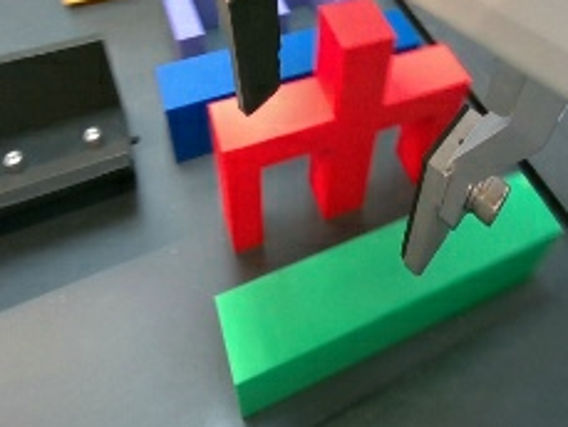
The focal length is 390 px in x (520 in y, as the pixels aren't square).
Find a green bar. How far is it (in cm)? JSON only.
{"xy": [291, 328], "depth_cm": 18.9}
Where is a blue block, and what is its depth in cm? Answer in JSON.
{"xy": [187, 88], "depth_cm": 26.3}
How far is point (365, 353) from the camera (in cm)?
21.9
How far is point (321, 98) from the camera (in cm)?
22.0
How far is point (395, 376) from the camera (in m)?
0.220
